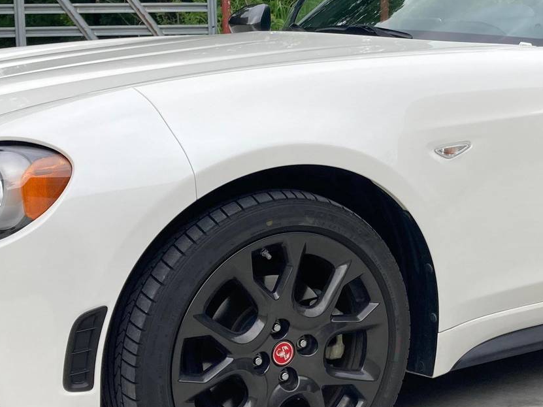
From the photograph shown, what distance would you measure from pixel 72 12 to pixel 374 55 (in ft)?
44.5

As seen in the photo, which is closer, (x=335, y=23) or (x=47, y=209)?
(x=47, y=209)

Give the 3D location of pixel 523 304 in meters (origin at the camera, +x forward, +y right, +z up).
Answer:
(2.71, 0.65, -0.26)

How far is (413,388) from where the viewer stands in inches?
125

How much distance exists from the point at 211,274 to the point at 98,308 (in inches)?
9.5

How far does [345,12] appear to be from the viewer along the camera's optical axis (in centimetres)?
357

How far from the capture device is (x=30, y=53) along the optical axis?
3.33 m

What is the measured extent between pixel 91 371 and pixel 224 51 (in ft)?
3.47

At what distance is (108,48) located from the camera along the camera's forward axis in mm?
3351

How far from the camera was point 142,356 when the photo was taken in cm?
220

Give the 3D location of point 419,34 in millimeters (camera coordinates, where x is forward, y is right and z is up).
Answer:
(3088, 439, 501)

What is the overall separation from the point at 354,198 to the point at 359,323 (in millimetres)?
319

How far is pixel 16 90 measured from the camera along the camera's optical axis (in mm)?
2500

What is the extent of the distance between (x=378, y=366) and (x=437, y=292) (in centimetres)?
24

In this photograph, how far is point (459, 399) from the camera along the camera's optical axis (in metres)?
3.08

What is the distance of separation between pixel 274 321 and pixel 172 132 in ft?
1.54

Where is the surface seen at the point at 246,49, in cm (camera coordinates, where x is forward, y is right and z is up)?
(295, -7, 43)

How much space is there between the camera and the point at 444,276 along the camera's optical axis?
2558 millimetres

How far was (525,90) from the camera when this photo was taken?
2621mm
